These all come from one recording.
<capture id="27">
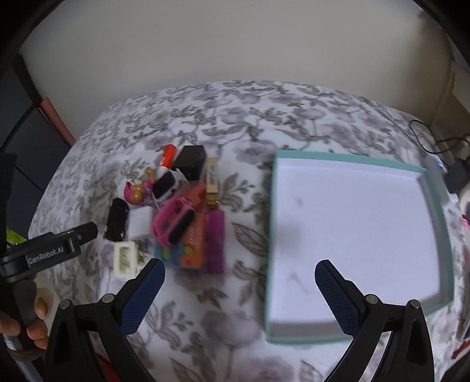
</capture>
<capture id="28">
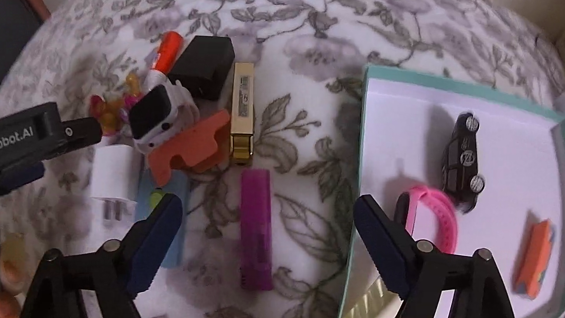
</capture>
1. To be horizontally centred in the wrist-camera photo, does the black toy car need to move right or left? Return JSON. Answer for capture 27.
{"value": "right"}
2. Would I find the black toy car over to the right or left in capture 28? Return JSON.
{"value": "right"}
